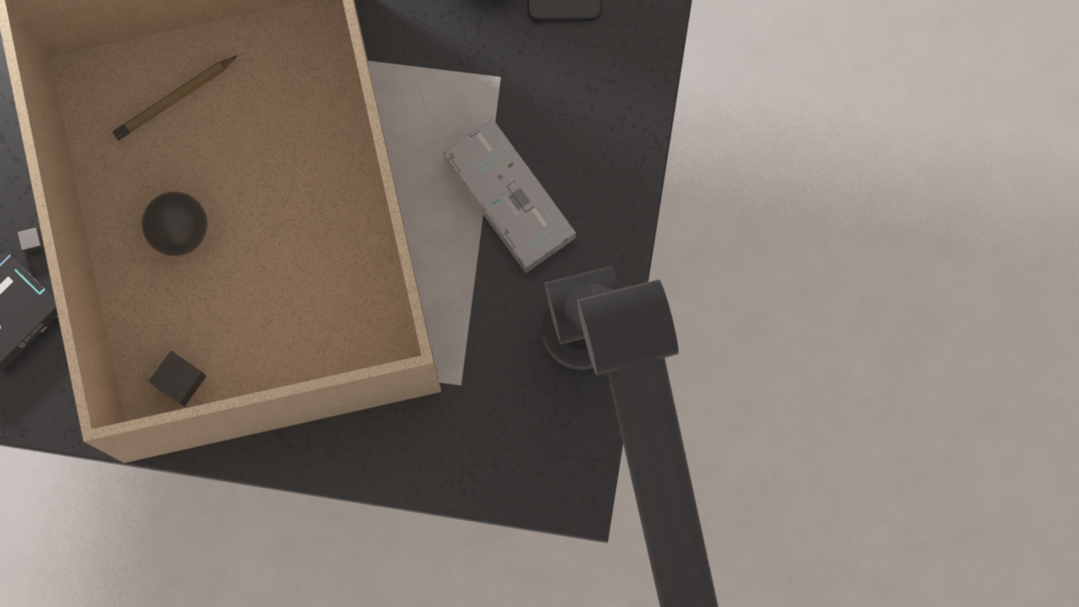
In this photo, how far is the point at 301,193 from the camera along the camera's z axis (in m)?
2.373

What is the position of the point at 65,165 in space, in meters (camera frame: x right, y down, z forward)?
(-0.436, -0.127, 2.326)

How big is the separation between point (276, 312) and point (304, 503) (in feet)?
2.570

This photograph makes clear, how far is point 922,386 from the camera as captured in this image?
3130mm

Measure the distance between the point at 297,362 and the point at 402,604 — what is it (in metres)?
0.801

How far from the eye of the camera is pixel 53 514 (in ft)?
10.164

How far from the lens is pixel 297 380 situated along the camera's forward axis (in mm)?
2348

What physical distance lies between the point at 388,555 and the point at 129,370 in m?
0.810

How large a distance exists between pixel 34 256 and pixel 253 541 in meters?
0.812

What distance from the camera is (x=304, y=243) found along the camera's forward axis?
2.367m

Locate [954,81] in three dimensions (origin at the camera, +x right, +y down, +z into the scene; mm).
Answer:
(522, -280, 3186)

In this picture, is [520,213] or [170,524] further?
[170,524]

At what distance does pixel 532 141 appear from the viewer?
7.827ft

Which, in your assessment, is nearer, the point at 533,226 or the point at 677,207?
the point at 533,226

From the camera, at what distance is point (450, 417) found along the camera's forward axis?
7.701 feet

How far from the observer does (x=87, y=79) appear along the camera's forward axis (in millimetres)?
2387

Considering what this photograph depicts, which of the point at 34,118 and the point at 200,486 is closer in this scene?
the point at 34,118
